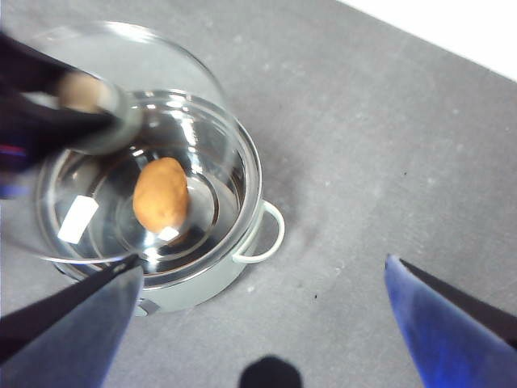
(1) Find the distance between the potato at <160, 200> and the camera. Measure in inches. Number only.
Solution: 16.2
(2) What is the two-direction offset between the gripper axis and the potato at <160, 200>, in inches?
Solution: left: 4.6 / down: 3.3
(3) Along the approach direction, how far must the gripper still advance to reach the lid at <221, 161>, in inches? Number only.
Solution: 12.7
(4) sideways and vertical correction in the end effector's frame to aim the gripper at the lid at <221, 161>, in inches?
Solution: left: 2.1 / down: 2.2
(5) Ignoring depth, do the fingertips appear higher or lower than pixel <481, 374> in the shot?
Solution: higher
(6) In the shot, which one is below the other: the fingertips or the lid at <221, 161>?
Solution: the fingertips
